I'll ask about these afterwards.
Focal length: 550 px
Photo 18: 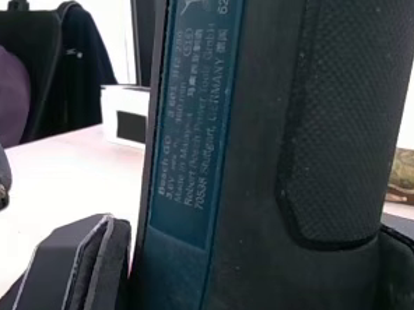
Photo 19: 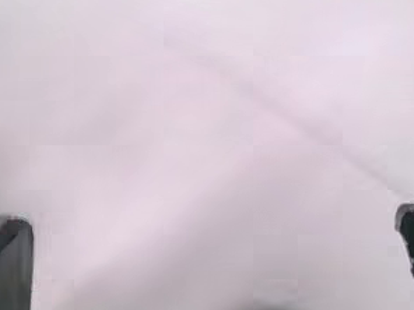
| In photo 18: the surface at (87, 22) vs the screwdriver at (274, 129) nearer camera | The screwdriver at (274, 129). |
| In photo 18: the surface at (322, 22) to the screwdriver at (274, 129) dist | 0.5 inches. |
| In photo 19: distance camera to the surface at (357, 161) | 10.4 inches. |
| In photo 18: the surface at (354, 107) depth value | 2.7 inches. |
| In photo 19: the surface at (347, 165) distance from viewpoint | 10.3 inches. |
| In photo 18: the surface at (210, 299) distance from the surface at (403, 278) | 1.0 inches. |
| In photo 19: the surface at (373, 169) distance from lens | 10.3 inches. |
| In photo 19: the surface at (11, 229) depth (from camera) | 3.3 inches. |
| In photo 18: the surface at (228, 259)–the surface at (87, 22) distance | 38.2 inches. |
